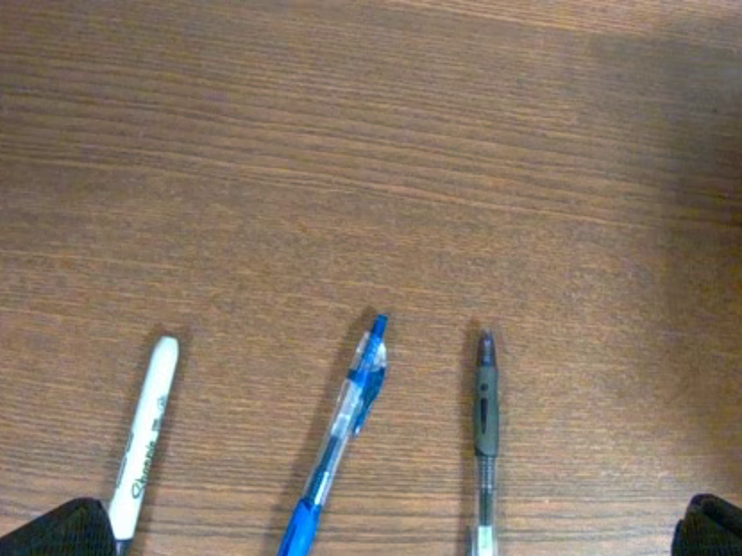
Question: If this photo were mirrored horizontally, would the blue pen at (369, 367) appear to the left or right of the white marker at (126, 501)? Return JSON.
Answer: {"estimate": "left"}

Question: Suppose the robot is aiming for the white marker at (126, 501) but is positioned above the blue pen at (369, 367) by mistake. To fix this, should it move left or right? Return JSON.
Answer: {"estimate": "left"}

